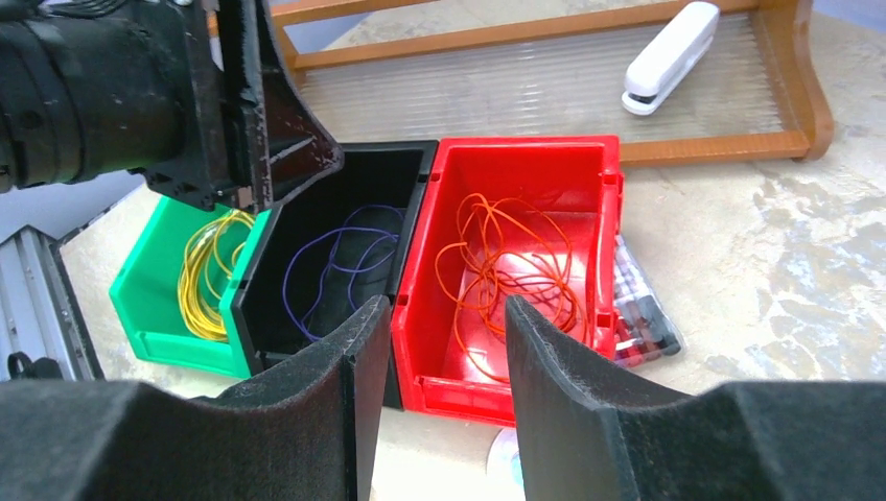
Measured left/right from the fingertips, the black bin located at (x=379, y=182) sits 6cm to the left.
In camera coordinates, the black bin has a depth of 37cm.
